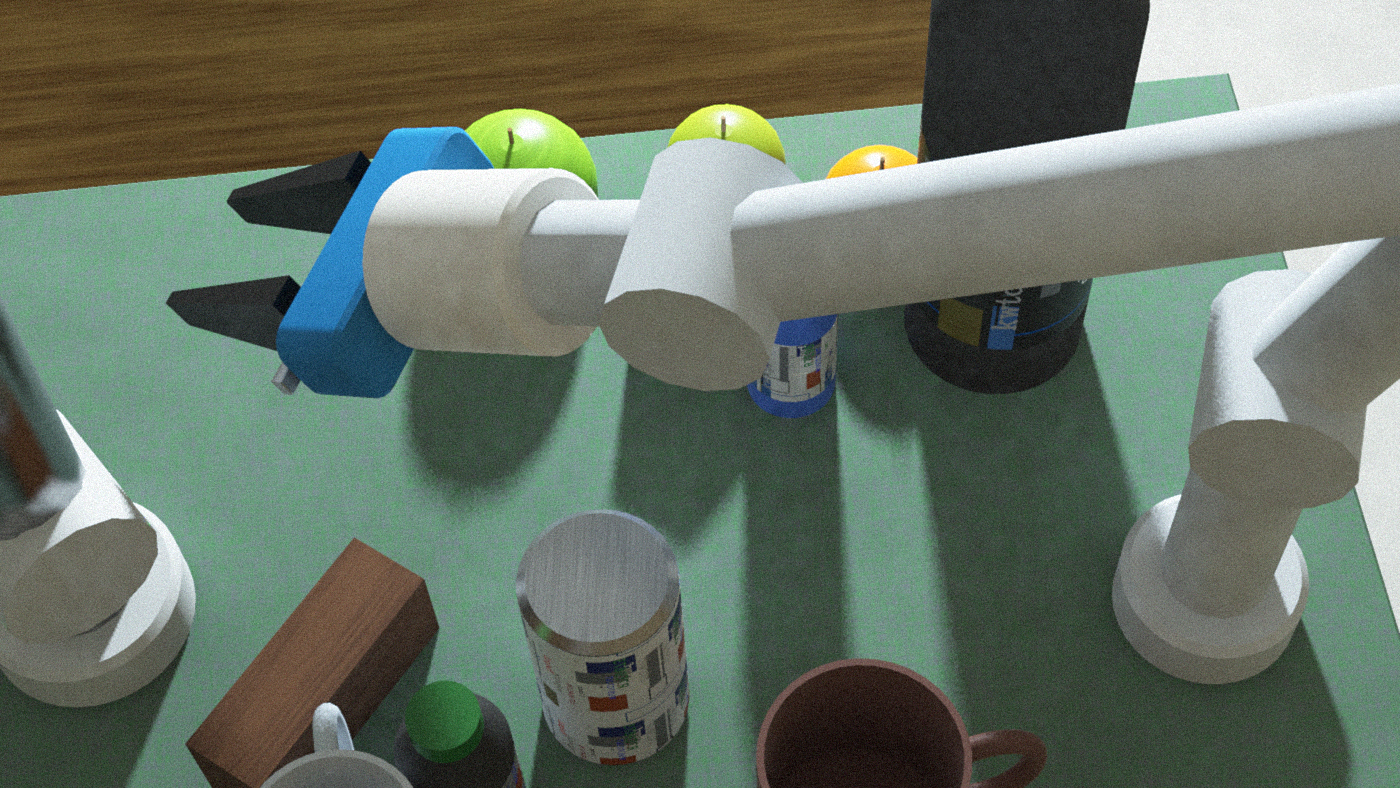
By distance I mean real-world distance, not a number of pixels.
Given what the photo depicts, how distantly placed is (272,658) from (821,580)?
0.252m

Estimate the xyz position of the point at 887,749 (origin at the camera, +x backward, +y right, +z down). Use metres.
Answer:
(-0.932, 0.082, 0.156)

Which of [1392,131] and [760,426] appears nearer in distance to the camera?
[1392,131]

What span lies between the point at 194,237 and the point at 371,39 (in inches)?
15.14

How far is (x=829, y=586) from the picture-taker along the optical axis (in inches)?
38.78

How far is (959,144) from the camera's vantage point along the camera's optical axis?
2.930 ft

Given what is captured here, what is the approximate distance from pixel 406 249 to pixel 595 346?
24.8cm

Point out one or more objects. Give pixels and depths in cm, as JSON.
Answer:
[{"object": "mug", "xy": [880, 734], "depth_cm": 92.1}]

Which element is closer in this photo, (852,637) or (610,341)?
(610,341)

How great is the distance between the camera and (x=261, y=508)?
1017 millimetres

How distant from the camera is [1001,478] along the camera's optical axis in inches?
39.86

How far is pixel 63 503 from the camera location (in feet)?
2.855

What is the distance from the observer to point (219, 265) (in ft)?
3.587

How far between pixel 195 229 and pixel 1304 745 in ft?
1.982

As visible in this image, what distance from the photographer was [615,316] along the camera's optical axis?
0.761 metres

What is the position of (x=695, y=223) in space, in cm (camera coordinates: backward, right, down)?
(-75.3, -0.2, -6.0)

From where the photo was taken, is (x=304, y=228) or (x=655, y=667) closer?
(x=655, y=667)

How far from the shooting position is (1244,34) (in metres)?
2.192
